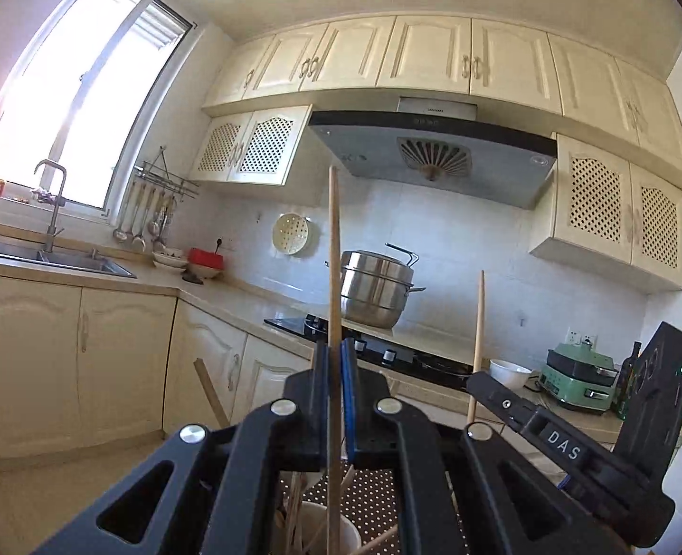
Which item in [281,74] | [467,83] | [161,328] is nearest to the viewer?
[467,83]

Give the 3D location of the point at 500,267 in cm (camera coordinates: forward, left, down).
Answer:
(113.5, -69.3, -4.4)

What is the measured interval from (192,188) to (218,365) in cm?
113.9

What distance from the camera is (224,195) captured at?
5.625ft

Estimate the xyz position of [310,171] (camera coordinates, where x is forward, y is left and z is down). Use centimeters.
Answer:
(136.7, 14.8, -51.7)

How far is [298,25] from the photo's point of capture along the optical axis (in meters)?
1.194

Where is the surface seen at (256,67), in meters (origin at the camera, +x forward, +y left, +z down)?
(1.268, 0.458, -1.161)

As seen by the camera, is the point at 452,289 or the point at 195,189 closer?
the point at 452,289

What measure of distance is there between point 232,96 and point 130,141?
61.7cm

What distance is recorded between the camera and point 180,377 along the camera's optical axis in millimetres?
1030

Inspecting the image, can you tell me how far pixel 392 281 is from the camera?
992 millimetres

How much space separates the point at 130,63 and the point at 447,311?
2.099m

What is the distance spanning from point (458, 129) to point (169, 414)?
160.1 centimetres

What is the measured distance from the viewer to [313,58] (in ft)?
3.680

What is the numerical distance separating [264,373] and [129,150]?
135.2 centimetres

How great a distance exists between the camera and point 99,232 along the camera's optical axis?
1.083 m

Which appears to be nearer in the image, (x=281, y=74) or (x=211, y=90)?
(x=281, y=74)

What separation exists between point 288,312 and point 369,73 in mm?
1082

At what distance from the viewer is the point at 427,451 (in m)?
0.061

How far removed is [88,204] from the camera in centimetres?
104.0

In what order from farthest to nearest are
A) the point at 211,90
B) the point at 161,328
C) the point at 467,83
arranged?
the point at 211,90 > the point at 161,328 > the point at 467,83

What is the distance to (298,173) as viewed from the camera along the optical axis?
1.292 m
